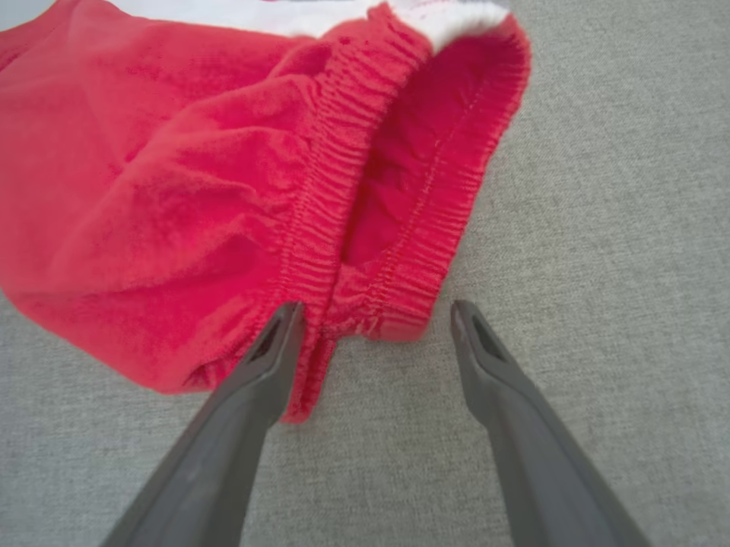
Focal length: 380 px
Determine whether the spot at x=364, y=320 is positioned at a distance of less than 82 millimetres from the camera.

no

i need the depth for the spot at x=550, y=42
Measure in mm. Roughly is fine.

154

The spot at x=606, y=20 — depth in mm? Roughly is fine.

156

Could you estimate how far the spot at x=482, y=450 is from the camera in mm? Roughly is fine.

104

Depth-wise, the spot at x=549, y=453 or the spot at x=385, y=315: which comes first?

spot at x=549, y=453

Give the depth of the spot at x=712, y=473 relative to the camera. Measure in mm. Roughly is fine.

92

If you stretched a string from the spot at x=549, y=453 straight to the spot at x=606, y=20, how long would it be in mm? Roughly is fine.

189

